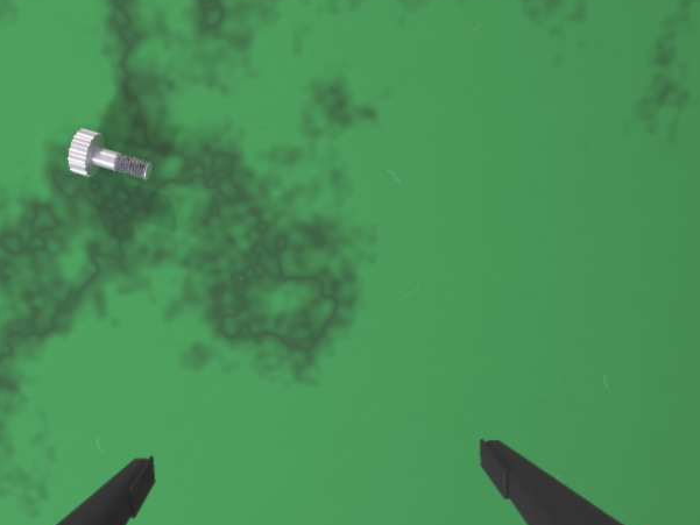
What distance is the bolt @ [96, 156] from the camera at in centimeters? Answer in JSON.
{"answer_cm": 20.8}
please estimate depth for the surface at [195, 313]
I need it in centimeters. Answer in JSON.
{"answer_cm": 23.2}
Estimate depth: the surface at [221, 75]. I need it in centimeters. Answer in JSON.
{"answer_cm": 22.4}
I'm wondering how far the surface at [234, 137] is from the bolt @ [96, 156]. I need it in centimeters. Answer in JSON.
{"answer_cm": 5.9}
What's the straight distance from the surface at [507, 282] over to the surface at [467, 32] in centimeters? Answer in JSON.
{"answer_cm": 11.4}
What's the length of the vector from the surface at [195, 313] to the surface at [221, 75] in centimeters? Answer in JSON.
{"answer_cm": 10.8}
Say the depth of the surface at [507, 282]. I need it in centimeters. Answer in JSON.
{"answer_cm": 24.7}
